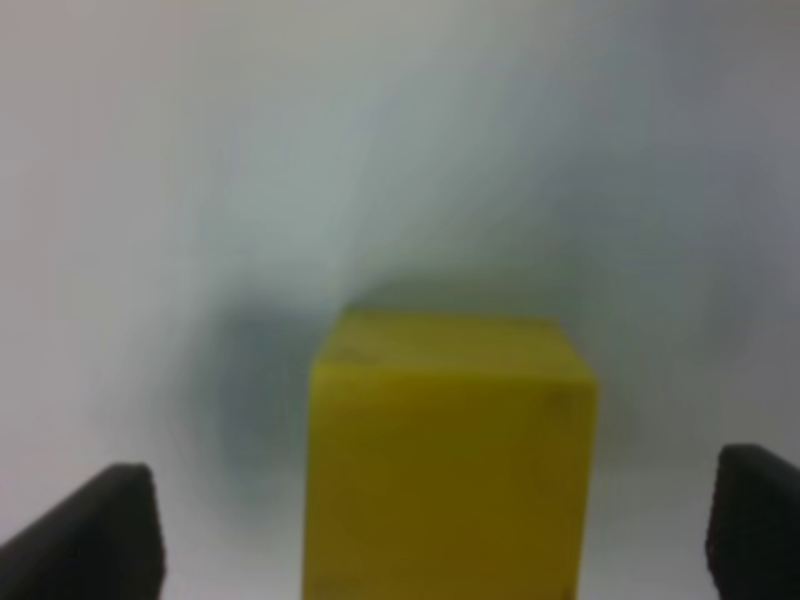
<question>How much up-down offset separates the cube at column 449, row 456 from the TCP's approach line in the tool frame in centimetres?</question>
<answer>1.1 cm up</answer>
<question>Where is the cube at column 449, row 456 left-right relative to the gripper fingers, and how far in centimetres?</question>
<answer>0.3 cm to the right</answer>
